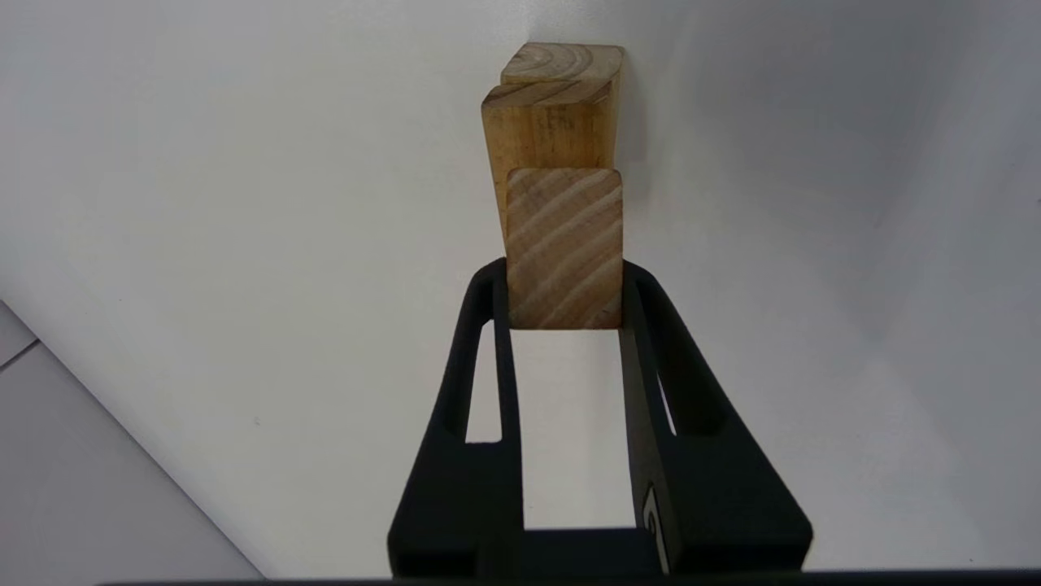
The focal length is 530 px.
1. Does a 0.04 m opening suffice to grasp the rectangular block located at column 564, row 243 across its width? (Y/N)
Y
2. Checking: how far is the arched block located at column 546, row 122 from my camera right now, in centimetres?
Its depth is about 11.8 cm.
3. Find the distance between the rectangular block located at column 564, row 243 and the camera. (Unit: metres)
I'd estimate 0.103 m.
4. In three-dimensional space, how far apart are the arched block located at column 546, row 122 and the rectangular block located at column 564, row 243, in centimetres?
Around 3.3 cm.
